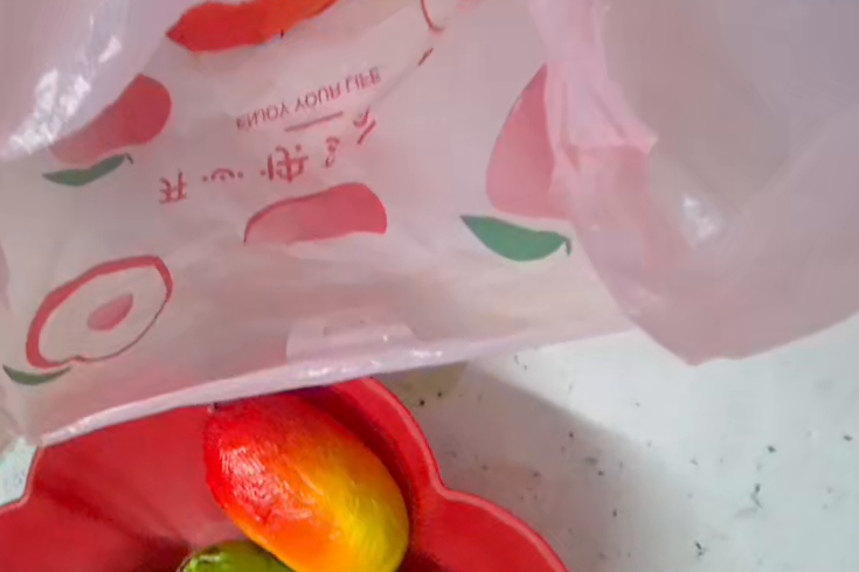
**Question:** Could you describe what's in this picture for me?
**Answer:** A translucent pinkish plastic bag printed with red fruit shapes, green leaves and upside-down writing fills the upper part of the view. Below it is a red dish with a wavy edge, holding a shiny red-and-yellow fruit that looks like a mango and part of something green. They are on a white surface with dark specks.

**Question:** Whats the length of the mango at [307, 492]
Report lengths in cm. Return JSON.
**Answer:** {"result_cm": 7.7}

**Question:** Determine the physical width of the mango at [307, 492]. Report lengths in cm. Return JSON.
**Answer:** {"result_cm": 4.5}

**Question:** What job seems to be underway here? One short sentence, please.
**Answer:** It looks like fruit is being moved between a dish and a plastic bag.

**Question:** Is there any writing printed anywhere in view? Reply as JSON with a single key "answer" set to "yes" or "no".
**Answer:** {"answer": "yes"}

